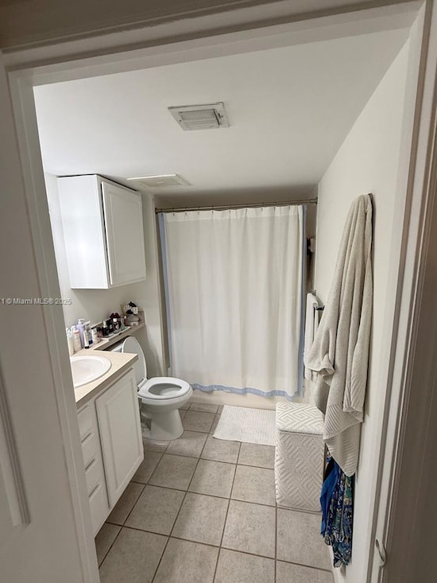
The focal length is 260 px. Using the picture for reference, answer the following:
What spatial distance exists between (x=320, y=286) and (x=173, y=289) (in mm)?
1431

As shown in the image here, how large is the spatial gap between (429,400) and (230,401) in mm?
2453

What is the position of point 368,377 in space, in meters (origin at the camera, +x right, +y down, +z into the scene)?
(0.54, 0.31, 0.93)

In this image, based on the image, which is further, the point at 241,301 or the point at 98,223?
the point at 241,301

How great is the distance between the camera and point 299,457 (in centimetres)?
160

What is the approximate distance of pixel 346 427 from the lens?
978 millimetres

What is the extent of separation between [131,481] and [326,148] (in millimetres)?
2513

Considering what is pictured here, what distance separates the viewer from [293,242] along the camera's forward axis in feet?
7.64

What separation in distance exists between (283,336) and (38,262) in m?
2.21

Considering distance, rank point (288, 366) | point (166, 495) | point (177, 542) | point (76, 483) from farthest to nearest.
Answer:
1. point (288, 366)
2. point (166, 495)
3. point (177, 542)
4. point (76, 483)

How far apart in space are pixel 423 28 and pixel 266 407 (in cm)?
278

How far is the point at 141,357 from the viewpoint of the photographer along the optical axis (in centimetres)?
244

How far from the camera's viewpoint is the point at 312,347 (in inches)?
46.4

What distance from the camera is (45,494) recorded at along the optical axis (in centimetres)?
62

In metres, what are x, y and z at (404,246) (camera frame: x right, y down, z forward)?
(0.39, -0.09, 0.54)

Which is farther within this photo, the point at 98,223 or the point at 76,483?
the point at 98,223

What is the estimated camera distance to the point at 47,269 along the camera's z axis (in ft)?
2.18

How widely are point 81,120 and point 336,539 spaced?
6.91ft

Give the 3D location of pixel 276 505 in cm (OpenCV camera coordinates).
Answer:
(38, 140, 165)

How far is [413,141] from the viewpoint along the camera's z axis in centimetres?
51

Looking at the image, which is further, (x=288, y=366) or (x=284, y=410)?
(x=288, y=366)

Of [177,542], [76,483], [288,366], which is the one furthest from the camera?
[288,366]

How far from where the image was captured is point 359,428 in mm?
997
